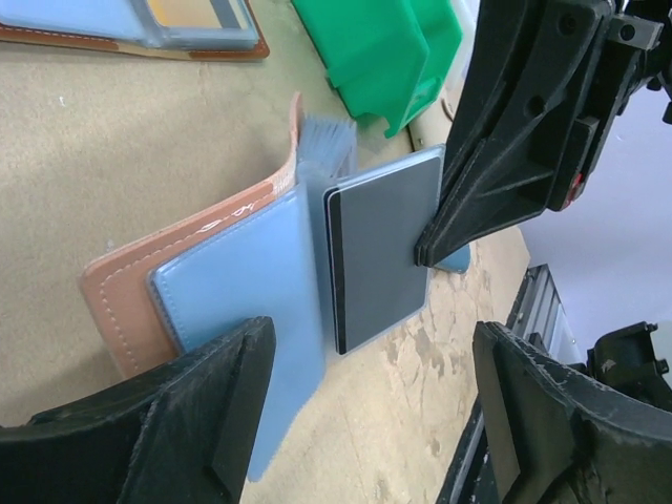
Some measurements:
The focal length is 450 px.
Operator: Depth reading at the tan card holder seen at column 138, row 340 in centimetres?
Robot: 11 cm.
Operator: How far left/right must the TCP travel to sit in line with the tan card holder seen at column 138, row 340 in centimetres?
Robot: Left by 6 cm.
